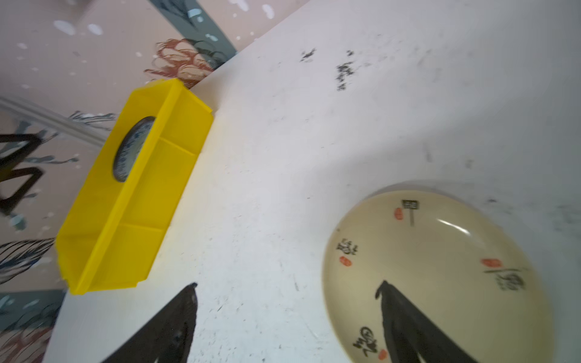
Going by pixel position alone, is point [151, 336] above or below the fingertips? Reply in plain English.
In the photo, point [151, 336] is below the fingertips.
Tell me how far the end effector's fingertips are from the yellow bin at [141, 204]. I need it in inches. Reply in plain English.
The straight-line distance between the gripper tips and the yellow bin at [141, 204] is 14.3 inches.
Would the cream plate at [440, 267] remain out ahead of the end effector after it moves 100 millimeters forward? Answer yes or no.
No
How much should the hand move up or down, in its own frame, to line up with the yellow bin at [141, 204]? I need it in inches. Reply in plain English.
The up/down offset of the yellow bin at [141, 204] from the tool axis, in the end effector's frame, is 4.2 inches down.
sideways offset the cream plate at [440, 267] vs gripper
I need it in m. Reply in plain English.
Lining my fingers up with the cream plate at [440, 267] takes a sideways move of 0.126 meters to the right.
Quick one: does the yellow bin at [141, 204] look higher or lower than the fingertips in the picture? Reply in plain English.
In the picture, the yellow bin at [141, 204] appears higher than the fingertips.
